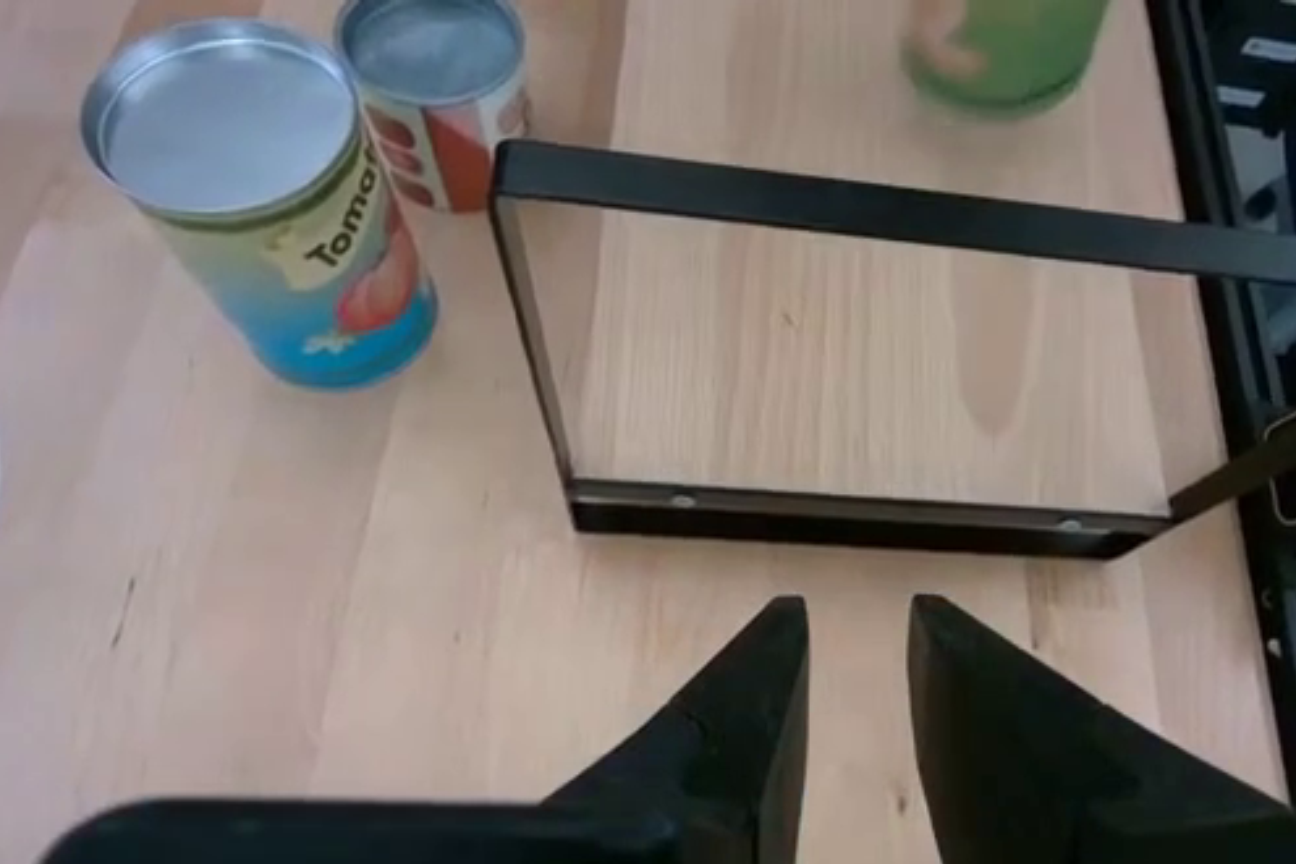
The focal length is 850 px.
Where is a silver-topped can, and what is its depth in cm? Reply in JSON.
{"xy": [223, 134], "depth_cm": 22.7}
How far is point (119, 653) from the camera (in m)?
0.262
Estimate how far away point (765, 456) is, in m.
0.271
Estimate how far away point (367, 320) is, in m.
0.278
